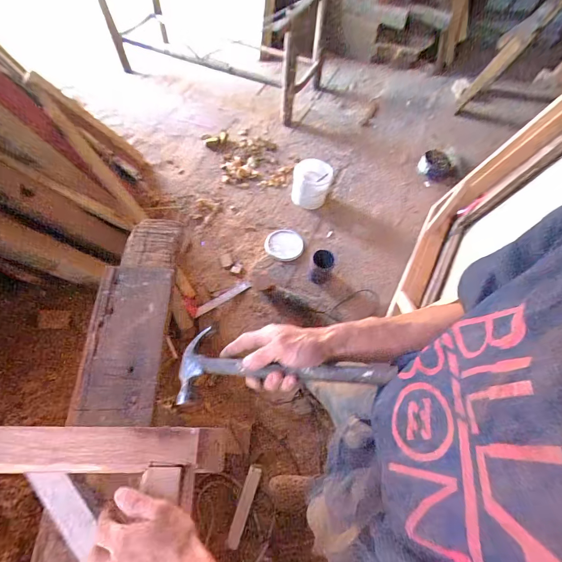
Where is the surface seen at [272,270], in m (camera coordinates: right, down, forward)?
(-0.038, -0.050, 1.463)

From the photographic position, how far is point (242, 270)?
57.56 inches

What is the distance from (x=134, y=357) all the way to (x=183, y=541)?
0.321 m

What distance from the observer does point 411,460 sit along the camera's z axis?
27.6 centimetres

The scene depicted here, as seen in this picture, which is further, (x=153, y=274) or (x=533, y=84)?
(x=533, y=84)

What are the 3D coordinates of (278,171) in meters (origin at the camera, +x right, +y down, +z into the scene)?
(-0.013, -0.595, 1.749)

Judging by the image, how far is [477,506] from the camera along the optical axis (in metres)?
0.218

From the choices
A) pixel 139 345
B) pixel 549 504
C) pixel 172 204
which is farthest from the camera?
pixel 172 204

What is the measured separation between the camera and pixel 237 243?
152.6 cm

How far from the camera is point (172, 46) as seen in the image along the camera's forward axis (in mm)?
1466

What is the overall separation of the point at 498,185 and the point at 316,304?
36.59 inches

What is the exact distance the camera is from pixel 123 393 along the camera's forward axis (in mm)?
540

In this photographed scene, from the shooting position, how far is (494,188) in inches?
54.90

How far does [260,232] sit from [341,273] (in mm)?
435

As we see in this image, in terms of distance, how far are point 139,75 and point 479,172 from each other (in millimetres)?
1701

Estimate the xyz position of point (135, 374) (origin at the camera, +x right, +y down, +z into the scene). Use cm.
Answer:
(-25.2, 16.3, 55.6)

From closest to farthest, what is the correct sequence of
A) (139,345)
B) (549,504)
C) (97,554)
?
(549,504) → (97,554) → (139,345)

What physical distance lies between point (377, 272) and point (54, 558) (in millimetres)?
1353

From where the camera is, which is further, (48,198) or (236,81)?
(236,81)

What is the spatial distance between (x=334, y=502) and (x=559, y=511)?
1.049 feet

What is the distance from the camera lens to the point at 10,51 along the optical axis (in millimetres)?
1612

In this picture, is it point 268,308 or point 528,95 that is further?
point 528,95

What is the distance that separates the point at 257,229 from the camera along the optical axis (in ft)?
5.099
